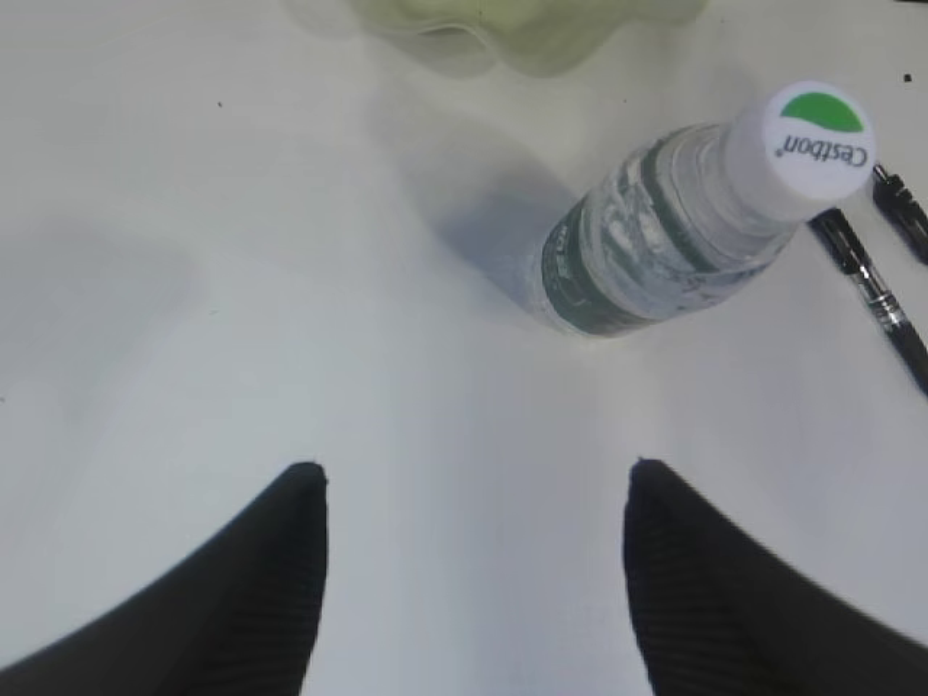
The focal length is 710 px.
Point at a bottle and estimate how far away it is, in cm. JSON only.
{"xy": [703, 206], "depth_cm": 19.5}
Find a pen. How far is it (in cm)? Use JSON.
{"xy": [833, 228], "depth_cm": 35.8}
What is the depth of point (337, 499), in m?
0.304
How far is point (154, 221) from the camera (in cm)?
30.5
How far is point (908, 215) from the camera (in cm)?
36.4
